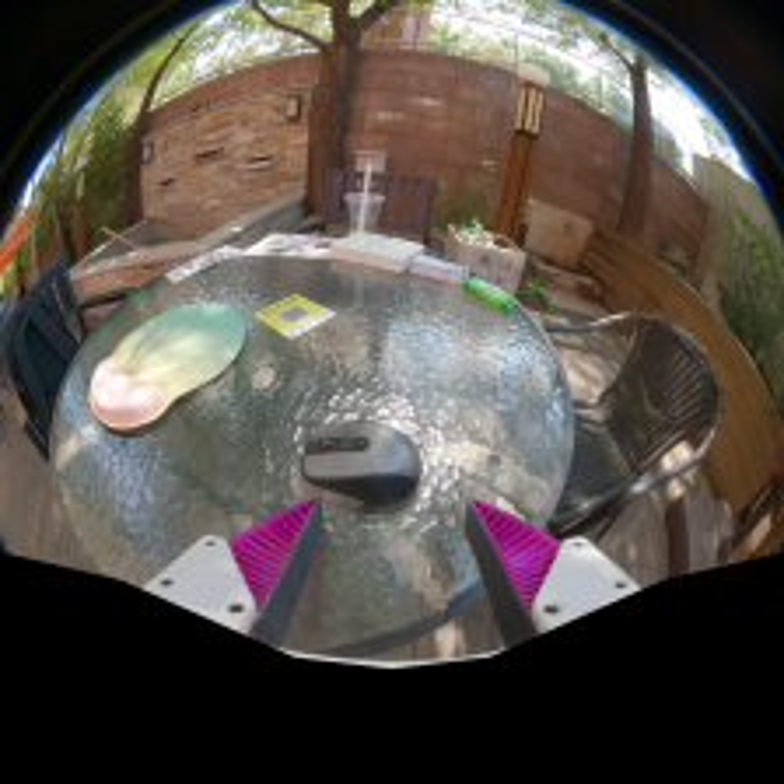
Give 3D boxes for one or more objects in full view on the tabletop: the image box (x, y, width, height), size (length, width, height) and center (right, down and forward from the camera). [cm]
- black computer mouse: [301, 420, 119, 88], [8.7, 5.3, 3.2], [-2.3, 5.4, 22.8] cm

